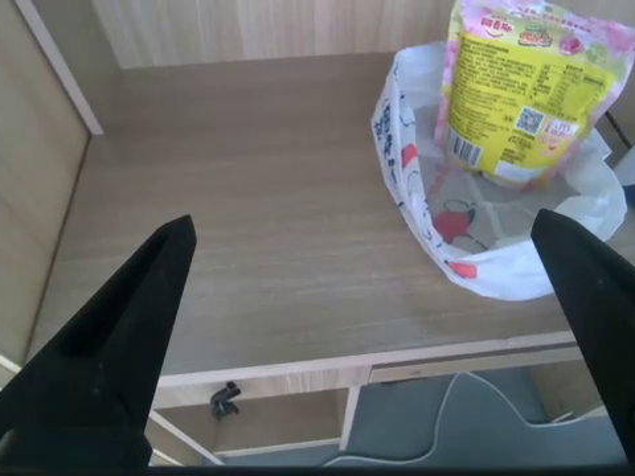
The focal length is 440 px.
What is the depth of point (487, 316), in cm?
42.2
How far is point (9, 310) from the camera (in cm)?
39.0
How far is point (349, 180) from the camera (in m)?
0.52
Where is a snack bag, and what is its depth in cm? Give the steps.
Location: (537, 60)
Endpoints: (444, 69), (600, 116)
Apparent size = √((600 - 444)² + (116 - 69)²) = 163 px
Actual size ≈ 15.9 cm
Distance from the camera = focal length × actual size / apparent size = 440 × 15.9 / 163 = 42.9 cm
